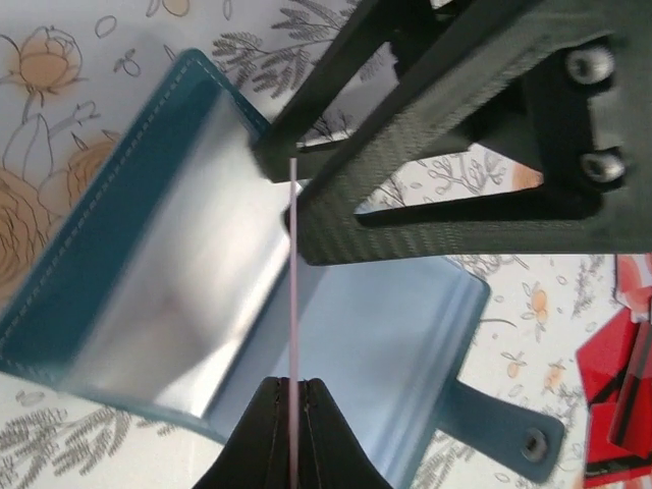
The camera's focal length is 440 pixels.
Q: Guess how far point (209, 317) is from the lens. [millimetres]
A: about 147 millimeters
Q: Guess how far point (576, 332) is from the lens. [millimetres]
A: about 283 millimeters
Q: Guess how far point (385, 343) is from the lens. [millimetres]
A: about 193 millimeters
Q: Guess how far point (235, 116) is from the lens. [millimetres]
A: about 141 millimeters
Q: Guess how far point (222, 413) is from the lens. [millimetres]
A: about 156 millimeters
